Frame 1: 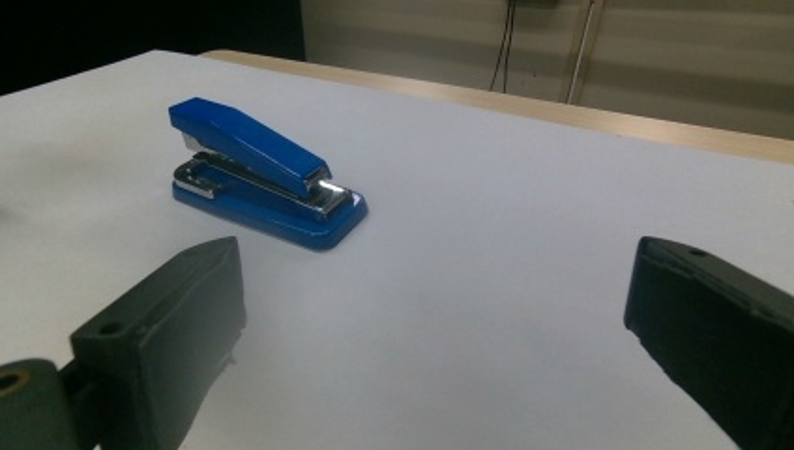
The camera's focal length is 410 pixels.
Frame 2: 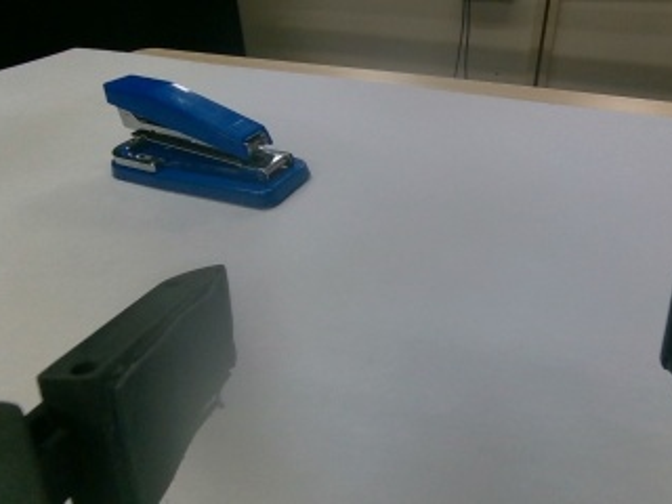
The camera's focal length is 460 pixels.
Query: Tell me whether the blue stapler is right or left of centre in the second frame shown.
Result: left
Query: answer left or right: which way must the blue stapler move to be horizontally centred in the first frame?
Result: right
